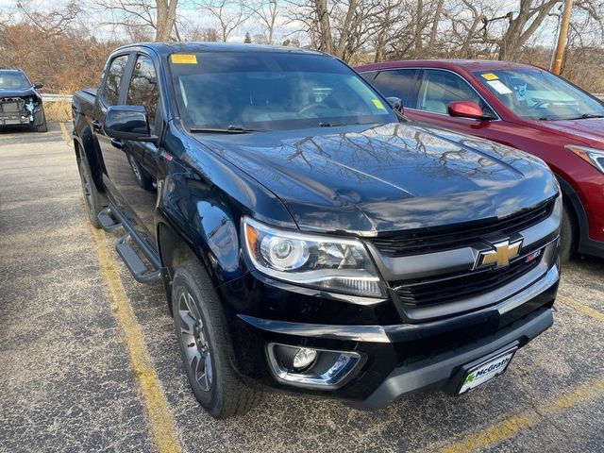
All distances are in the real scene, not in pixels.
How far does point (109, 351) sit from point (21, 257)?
209 cm

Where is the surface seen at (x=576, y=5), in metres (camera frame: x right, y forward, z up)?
(11.71, 20.39, 9.46)

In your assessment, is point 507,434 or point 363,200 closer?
point 363,200

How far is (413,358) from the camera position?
181 cm

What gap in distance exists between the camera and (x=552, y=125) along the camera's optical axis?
418 cm

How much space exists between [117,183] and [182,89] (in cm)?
131

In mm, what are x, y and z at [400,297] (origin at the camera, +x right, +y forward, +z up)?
(366, 1770, -264)

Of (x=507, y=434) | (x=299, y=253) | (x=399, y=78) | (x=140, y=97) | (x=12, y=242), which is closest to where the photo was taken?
(x=299, y=253)

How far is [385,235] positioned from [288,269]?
1.23 feet

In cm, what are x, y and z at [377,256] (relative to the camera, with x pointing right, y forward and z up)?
(28, 173, -11)

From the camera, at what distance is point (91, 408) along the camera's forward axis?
7.98 feet

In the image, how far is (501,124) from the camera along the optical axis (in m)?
4.49

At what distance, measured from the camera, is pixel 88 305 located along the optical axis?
11.5 feet

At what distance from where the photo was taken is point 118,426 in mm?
2314

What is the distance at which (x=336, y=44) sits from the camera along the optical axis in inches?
702

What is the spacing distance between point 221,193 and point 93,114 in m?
2.96

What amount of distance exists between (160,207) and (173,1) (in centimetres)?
1996

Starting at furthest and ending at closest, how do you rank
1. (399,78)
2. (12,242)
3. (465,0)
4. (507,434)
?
(465,0) > (399,78) > (12,242) > (507,434)

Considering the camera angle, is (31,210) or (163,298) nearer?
(163,298)

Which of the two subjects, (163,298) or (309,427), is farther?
(163,298)

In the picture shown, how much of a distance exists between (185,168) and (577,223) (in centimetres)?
320

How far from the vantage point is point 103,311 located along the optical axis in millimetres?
3414

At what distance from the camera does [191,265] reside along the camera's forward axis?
217 cm
